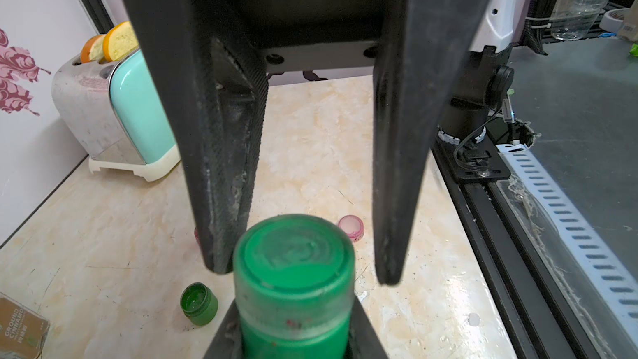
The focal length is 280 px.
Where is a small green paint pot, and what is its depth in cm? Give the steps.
Pixel: (198, 303)
Edges: (184, 289), (213, 318)
Apparent size = sqrt((213 - 184)^2 + (318 - 289)^2) = 41 px
True size: about 4.4 cm
Distance from the camera = focal length * true size / apparent size = 280 * 4.4 / 41 = 30.0 cm
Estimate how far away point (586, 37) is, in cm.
65.4
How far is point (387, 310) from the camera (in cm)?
29.1
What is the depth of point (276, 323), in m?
0.065
